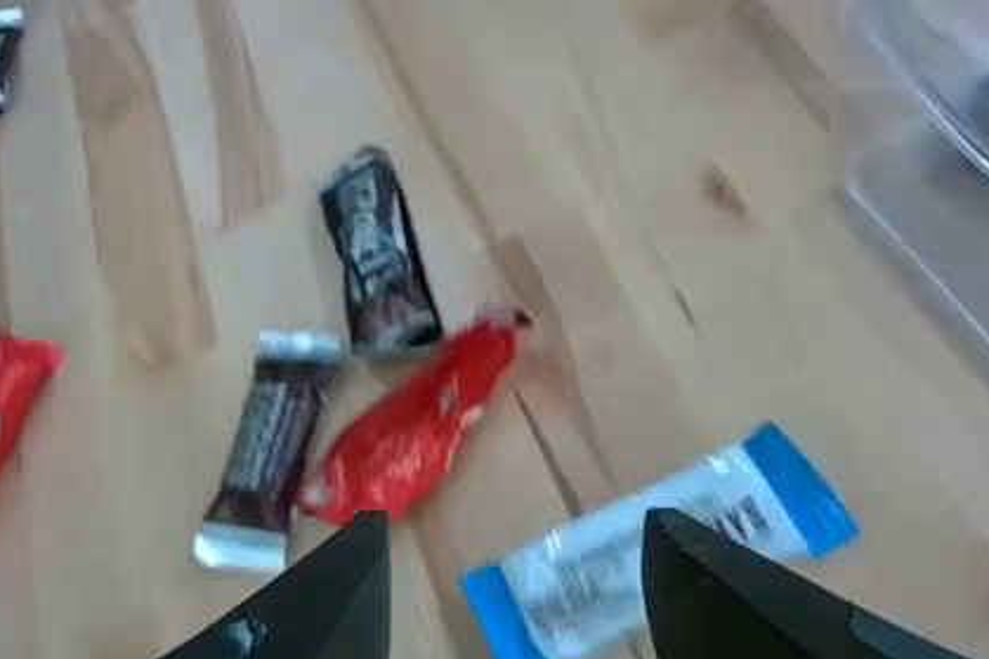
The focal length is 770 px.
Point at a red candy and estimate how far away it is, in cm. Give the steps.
Position in the image: (385, 464)
Edge pixels: (335, 521), (517, 313)
Apparent span = √((517 − 335)² + (521 − 313)²) = 276 px
Real span ≈ 7.6 cm
Depth = focal length × real span ÷ apparent span = 770 × 7.6 ÷ 276 = 21.2 cm
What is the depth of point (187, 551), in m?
0.243
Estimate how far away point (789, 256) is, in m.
0.221
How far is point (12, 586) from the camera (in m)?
0.258
